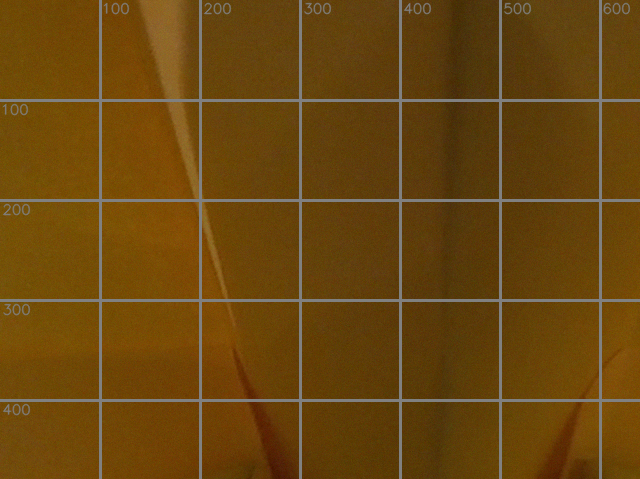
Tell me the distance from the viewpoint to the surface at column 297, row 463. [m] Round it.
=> Approximately 0.09 metres.
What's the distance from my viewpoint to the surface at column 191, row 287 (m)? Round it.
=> Approximately 0.09 metres.
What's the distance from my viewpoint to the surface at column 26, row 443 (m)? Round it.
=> Approximately 0.10 metres.
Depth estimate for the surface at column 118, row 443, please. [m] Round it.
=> Approximately 0.10 metres.
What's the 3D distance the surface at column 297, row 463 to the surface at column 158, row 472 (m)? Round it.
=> Approximately 0.02 metres.
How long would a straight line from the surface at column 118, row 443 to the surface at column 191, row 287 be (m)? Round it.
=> Approximately 0.02 metres.
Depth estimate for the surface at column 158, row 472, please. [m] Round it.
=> Approximately 0.10 metres.
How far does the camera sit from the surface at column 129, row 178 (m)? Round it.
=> Approximately 0.09 metres.
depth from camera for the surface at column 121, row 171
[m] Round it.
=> Approximately 0.09 metres.
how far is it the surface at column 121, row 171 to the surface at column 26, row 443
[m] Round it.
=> Approximately 0.04 metres.
